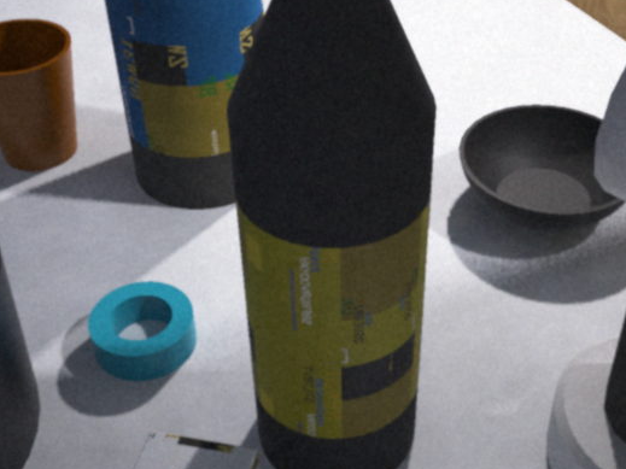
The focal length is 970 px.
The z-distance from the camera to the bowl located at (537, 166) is 617 millimetres.
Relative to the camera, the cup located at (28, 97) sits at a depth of 589 millimetres.
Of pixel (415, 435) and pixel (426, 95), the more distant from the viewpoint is pixel (415, 435).
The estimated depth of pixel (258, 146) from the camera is 330 millimetres.
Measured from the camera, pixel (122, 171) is 630 millimetres away.
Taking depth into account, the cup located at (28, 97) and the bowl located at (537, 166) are 317 millimetres apart.
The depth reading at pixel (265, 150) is 328 millimetres.
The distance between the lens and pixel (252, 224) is 358 millimetres.
